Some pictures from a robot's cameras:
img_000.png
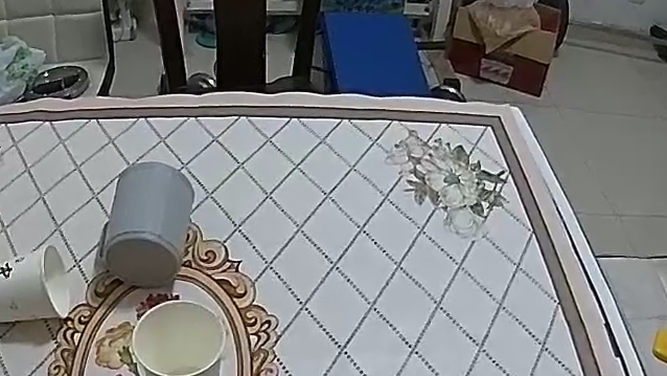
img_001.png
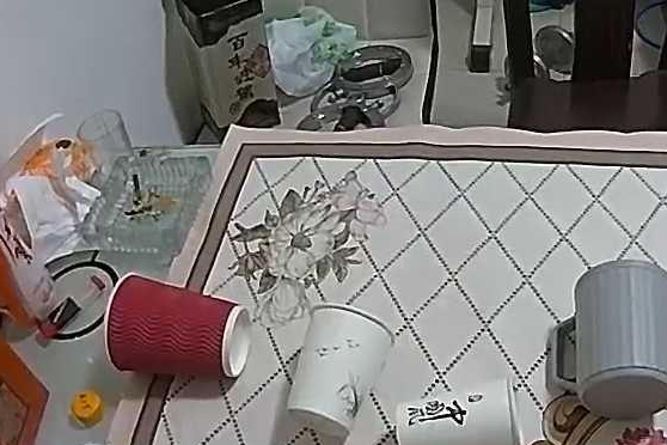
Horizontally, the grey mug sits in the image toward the right.
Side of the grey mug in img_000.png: left.
